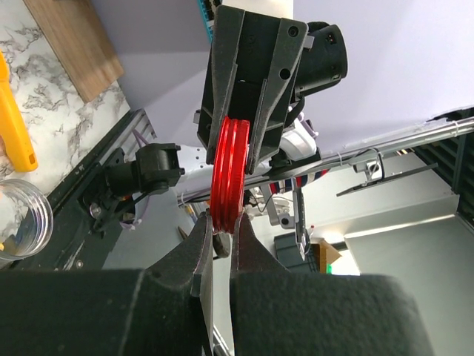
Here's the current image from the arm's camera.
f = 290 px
How far ahead, along the approach direction, is the yellow scoop from the gripper fingers? (in cm) Tell me briefly. Roughly 18.8 cm ahead of the tips.
Side offset from my fingertips to the yellow scoop? (in cm) Tell me briefly. Best guess: 26.8 cm to the left.
